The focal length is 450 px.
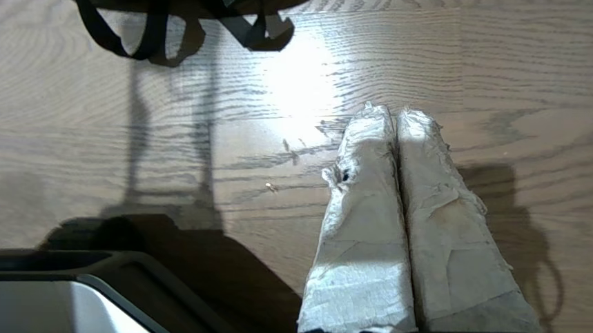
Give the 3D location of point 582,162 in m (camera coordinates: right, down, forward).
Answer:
(0.363, -0.004, 0.523)

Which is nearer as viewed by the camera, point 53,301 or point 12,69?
point 53,301

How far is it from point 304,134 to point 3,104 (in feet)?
1.317

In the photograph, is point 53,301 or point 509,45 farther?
point 509,45

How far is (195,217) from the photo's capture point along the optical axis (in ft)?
1.979

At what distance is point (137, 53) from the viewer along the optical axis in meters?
0.582

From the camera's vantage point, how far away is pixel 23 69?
0.624 metres

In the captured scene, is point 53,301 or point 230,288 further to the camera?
point 230,288

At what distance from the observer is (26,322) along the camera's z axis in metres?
0.365

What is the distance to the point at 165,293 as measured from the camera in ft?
1.330

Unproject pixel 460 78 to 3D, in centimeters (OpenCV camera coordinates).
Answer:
(20.7, -11.1, 53.6)

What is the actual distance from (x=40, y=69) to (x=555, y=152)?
676 mm

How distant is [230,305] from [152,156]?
0.220m

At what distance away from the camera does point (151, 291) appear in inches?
15.43

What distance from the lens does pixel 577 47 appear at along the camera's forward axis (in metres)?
0.511

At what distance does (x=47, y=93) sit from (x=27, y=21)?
9.7 centimetres

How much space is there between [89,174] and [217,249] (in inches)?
7.71

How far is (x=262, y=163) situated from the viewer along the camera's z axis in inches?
22.95

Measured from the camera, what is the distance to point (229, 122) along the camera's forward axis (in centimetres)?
58.5

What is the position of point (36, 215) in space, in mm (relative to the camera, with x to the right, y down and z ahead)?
(-343, 64, 640)

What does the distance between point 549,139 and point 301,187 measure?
32.3 centimetres
